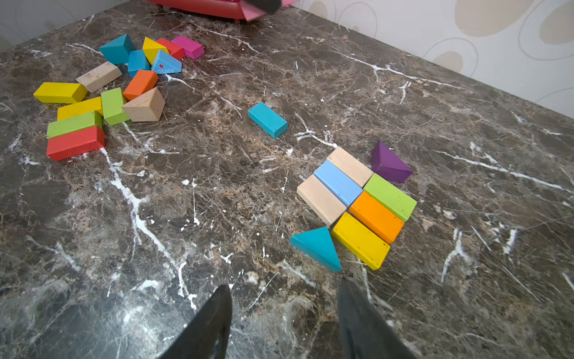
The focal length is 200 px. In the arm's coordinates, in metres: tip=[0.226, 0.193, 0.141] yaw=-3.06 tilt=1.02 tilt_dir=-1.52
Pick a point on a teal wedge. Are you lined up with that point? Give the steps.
Teal wedge: pixel (316, 247)
Going straight down, the gripper lands at: (281, 304)
Error right in the image: about 0.035 m
Error up in the image: about 0.045 m
Image right, in the arm's axes = (cos(yaw), sin(yaw)) = (cos(-3.06), sin(-3.06)) = (-0.997, -0.082)
Image up, in the arm's axes = (-sin(yaw), cos(yaw)) = (0.082, -0.997)
Move = error right * image right + error up * image up = 0.035 * (-0.997, -0.082) + 0.045 * (0.082, -0.997) = (-0.031, -0.048) m
New position = tip + move = (0.226, 0.193) + (-0.031, -0.048) = (0.195, 0.145) m
Distance to move = sqrt((-0.031)^2 + (-0.048)^2) = 0.057 m
Lined up (within 0.02 m)? 0.057 >= 0.02, so no
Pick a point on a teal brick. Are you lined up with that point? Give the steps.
Teal brick: pixel (268, 120)
Going straight down, the gripper lands at: (281, 304)
Error right in the image: about -0.025 m
Error up in the image: about 0.225 m
Image right, in the arm's axes = (cos(yaw), sin(yaw)) = (cos(-3.06), sin(-3.06)) = (-0.997, -0.082)
Image up, in the arm's axes = (-sin(yaw), cos(yaw)) = (0.082, -0.997)
Move = error right * image right + error up * image up = -0.025 * (-0.997, -0.082) + 0.225 * (0.082, -0.997) = (0.043, -0.222) m
New position = tip + move = (0.226, 0.193) + (0.043, -0.222) = (0.269, -0.029) m
Distance to move = sqrt(0.043^2 + (-0.222)^2) = 0.226 m
Lined up (within 0.02 m)? 0.226 >= 0.02, so no
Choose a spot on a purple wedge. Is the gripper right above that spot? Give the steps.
Purple wedge: pixel (389, 164)
Going straight down, the gripper lands at: (281, 304)
Error right in the image: about 0.135 m
Error up in the image: about 0.143 m
Image right, in the arm's axes = (cos(yaw), sin(yaw)) = (cos(-3.06), sin(-3.06)) = (-0.997, -0.082)
Image up, in the arm's axes = (-sin(yaw), cos(yaw)) = (0.082, -0.997)
Move = error right * image right + error up * image up = 0.135 * (-0.997, -0.082) + 0.143 * (0.082, -0.997) = (-0.123, -0.154) m
New position = tip + move = (0.226, 0.193) + (-0.123, -0.154) = (0.103, 0.039) m
Distance to move = sqrt((-0.123)^2 + (-0.154)^2) = 0.197 m
Lined up (within 0.02 m)? 0.197 >= 0.02, so no
